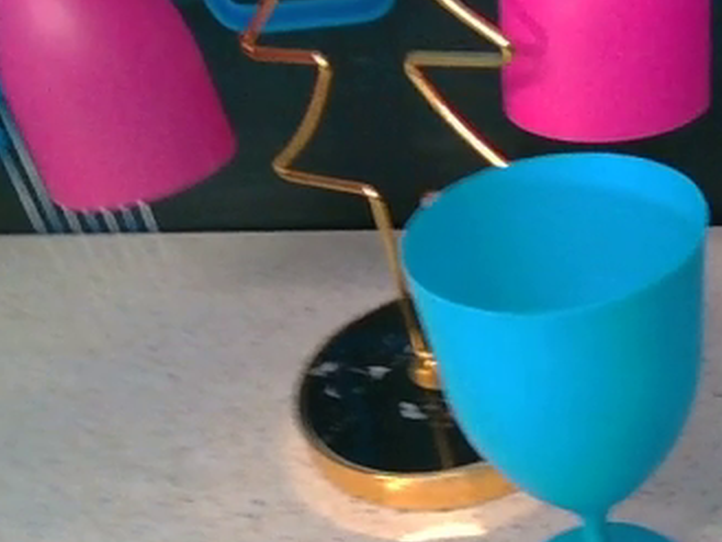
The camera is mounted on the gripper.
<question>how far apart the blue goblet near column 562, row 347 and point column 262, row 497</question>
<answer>About 246mm.</answer>
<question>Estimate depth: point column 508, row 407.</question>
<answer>About 219mm.</answer>
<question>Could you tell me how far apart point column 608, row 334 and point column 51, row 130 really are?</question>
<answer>About 259mm.</answer>
